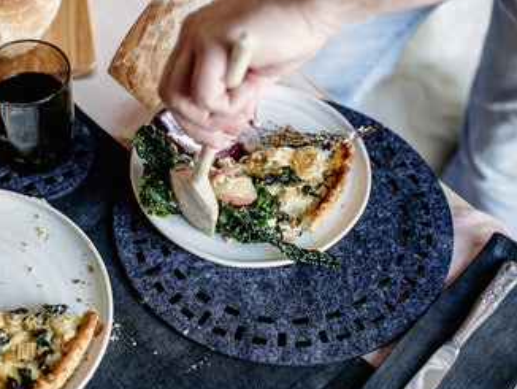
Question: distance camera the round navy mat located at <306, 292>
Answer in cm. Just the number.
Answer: 82.9

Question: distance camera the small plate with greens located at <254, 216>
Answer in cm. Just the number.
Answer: 83.7

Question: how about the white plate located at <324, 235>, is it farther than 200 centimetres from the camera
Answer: nope

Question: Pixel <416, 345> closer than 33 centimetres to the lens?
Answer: nope

